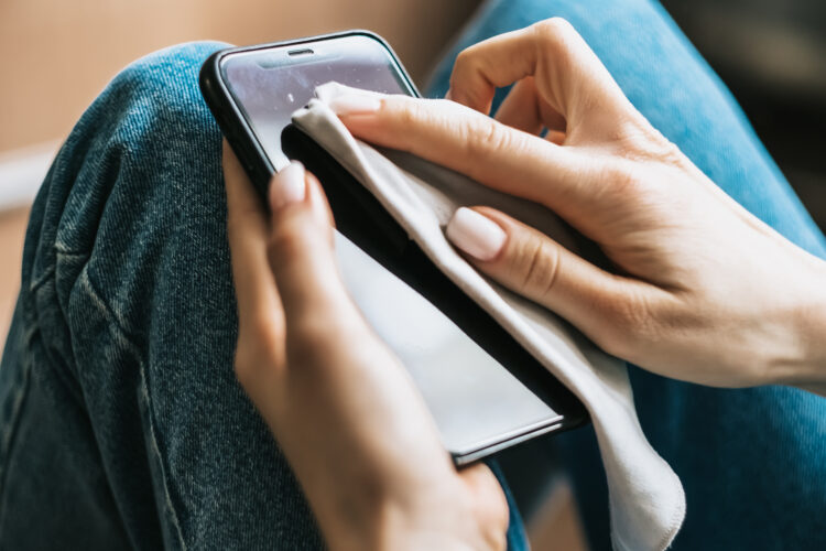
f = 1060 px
Estimate the actual length of the smartphone. I need it in centimeters. Answer in a sentence.
My estimate is 13.5 cm.
The gray cloth seen at (521, 317) to the smartphone seen at (381, 252), how far? I need it in centimeters. Tell me briefly.
Approximately 4.4 cm.
Need depth of the smartphone from the camera. I need it in centimeters. Tell me briefly.
30.4 cm from the camera.
